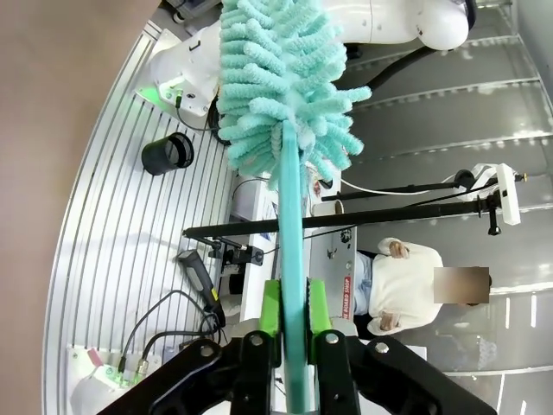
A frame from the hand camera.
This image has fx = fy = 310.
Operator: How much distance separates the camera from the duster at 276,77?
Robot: 14.1 cm.
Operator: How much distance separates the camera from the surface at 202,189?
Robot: 85.9 cm.
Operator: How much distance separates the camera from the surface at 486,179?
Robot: 102.3 cm.
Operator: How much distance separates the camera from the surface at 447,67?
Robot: 240.2 cm.
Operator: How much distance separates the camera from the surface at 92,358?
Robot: 50.6 cm.
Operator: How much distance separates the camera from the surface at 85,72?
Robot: 42.8 cm.
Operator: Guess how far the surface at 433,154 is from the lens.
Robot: 238.7 cm.
